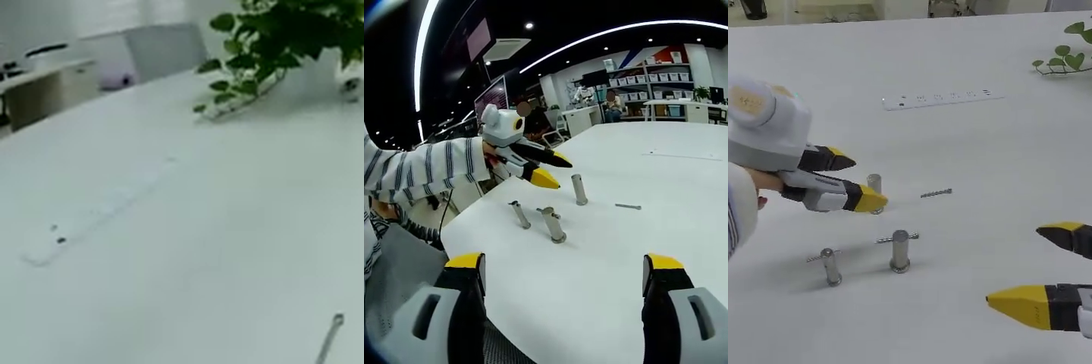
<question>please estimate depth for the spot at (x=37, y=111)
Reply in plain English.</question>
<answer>Roughly 3.25 m.</answer>
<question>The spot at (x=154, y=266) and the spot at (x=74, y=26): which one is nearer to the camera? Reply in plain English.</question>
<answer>Closer: the spot at (x=154, y=266)</answer>
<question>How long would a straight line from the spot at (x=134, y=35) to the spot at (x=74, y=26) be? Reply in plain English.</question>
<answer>Looks like 2.95 m.</answer>
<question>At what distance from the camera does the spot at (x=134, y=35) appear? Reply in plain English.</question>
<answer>About 1.35 m.</answer>
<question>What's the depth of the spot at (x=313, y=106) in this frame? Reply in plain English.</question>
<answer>Its depth is about 0.80 m.</answer>
